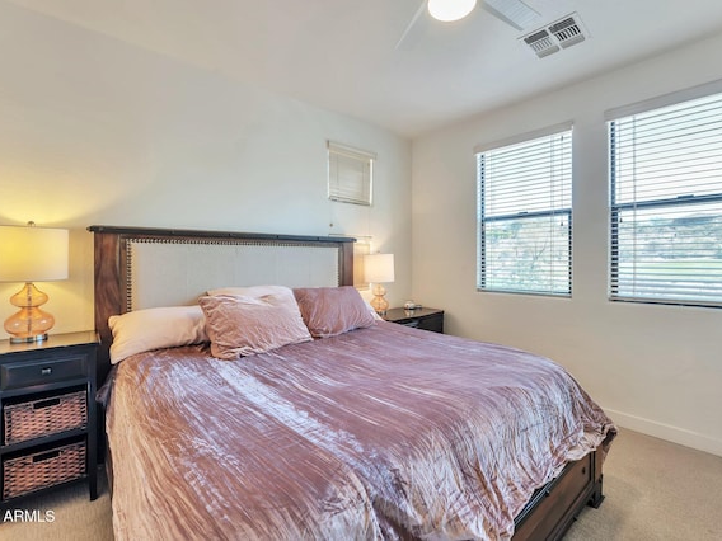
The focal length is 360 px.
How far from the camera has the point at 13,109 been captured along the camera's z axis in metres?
2.17

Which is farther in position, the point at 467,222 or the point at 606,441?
the point at 467,222

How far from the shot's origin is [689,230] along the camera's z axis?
2.47m

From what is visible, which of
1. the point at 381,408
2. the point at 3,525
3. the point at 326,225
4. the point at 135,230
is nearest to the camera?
the point at 381,408

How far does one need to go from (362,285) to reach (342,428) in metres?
2.70

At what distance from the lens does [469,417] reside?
4.14 ft

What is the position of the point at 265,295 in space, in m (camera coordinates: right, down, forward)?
(-0.65, 0.17, 2.49)

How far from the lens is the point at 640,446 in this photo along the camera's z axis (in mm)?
2479

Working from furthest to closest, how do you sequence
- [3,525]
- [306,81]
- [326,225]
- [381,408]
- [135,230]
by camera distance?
[326,225] > [306,81] > [135,230] > [3,525] > [381,408]

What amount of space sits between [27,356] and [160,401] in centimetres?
99

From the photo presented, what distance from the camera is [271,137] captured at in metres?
3.17

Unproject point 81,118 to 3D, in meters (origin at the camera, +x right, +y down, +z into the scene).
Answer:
(-1.78, -0.97, 2.36)

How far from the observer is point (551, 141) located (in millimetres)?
3181

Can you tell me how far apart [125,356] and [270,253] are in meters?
1.29

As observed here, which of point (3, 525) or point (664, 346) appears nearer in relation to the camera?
point (3, 525)

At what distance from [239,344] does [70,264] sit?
4.18 feet

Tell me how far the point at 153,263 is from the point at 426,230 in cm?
278

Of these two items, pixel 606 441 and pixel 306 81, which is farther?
pixel 306 81

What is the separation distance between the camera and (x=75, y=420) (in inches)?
77.3

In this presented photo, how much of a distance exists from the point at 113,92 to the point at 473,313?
3501 millimetres

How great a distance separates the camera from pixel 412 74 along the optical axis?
2829mm

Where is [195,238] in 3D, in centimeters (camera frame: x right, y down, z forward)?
(-121, -24, 269)

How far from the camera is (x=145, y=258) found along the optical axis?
8.11 ft
